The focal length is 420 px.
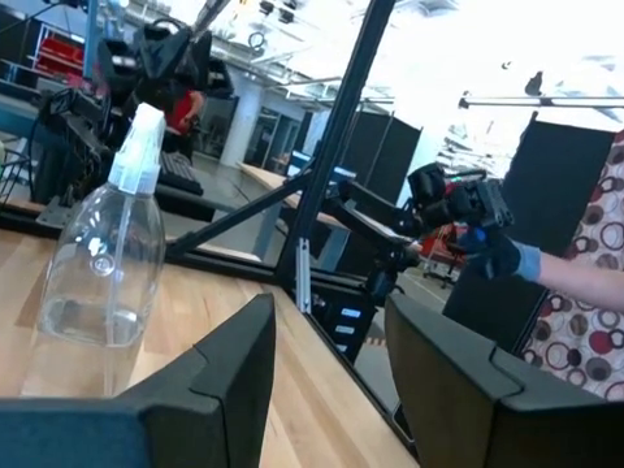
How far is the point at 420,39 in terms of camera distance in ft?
16.293

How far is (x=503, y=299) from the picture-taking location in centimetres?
257.4

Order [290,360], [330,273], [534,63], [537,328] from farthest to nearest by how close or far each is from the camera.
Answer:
1. [534,63]
2. [537,328]
3. [330,273]
4. [290,360]

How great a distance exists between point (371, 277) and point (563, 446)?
940 millimetres

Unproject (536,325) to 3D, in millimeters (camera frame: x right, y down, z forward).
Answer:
(1238, 508, 2367)

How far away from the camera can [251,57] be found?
4.919m

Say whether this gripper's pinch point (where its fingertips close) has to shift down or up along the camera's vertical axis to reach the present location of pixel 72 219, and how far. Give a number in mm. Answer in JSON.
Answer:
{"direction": "up", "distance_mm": 31}

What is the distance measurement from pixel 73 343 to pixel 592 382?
7.844ft

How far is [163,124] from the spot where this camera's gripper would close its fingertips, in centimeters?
23.8

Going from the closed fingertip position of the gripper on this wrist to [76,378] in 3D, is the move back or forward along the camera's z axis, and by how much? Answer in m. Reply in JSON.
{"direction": "forward", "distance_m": 0.183}

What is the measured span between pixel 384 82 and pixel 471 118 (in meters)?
1.110

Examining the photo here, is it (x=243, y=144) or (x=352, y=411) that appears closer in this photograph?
(x=352, y=411)

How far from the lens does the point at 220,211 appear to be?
44.55 inches

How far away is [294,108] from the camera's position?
4.853 metres

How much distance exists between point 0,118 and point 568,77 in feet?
16.565

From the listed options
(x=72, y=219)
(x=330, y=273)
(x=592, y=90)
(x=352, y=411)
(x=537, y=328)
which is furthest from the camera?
(x=592, y=90)

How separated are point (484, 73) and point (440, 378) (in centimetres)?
560.6

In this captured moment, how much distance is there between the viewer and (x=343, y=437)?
0.439 metres

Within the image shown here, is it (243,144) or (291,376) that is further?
(243,144)

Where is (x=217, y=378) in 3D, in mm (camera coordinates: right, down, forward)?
(-14, 22, 62)

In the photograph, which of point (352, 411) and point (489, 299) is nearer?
point (352, 411)

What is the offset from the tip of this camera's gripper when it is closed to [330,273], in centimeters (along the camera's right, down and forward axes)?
(3.8, 7.5, 90.0)

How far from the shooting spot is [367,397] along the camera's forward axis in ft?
1.769

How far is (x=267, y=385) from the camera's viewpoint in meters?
0.090

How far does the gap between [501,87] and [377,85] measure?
4.553 ft

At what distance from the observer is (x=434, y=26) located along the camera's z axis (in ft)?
16.473

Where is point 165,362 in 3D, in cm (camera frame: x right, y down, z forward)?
(-16.0, 14.0, 45.1)
